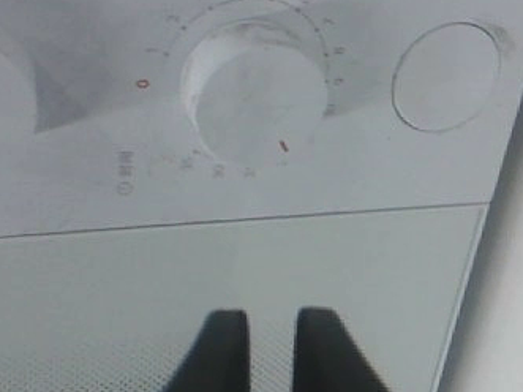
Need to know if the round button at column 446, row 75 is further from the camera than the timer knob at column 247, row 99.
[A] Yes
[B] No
A
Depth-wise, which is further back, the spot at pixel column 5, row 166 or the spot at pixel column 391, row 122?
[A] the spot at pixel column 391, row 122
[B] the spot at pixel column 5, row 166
A
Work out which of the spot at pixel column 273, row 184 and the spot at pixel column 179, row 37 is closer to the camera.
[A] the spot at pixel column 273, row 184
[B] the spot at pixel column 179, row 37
B
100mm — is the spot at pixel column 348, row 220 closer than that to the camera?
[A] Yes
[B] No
B
